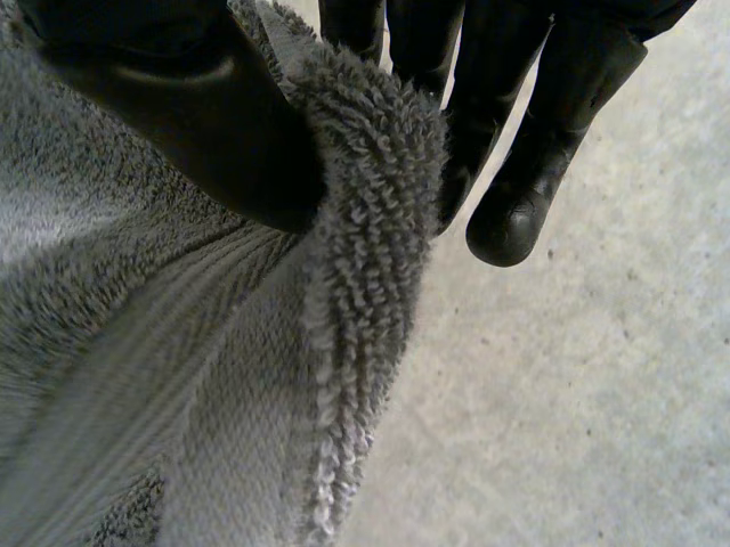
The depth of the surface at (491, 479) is 61.2 centimetres.
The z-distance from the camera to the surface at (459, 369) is 63.0 centimetres.
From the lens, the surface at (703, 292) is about 57.9 centimetres away.
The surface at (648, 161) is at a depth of 60.2 centimetres.
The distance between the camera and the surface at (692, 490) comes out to 56.4 centimetres.
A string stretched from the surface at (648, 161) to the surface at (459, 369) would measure 38.3 centimetres.
